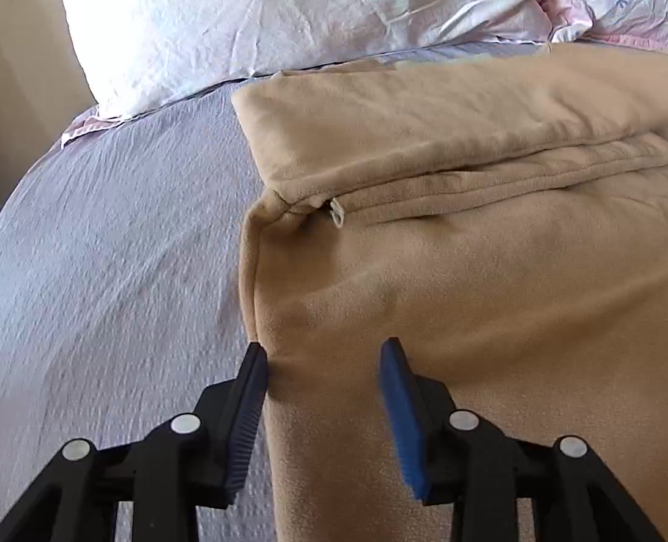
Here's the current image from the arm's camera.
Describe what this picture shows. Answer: A black gripper with blue finger pads is held over a folded tan piece of cloth on a bed with a greyish-lilac sheet and a pale pillow.
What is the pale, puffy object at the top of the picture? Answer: A pillow
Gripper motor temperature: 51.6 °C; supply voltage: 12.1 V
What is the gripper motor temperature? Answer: 51.6 °C
Estimate the camera's range to the tan garment located at (541, 254). A rough figure will do. Answer: 143 mm from the camera.
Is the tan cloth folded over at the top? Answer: Yes, its upper part is folded over.
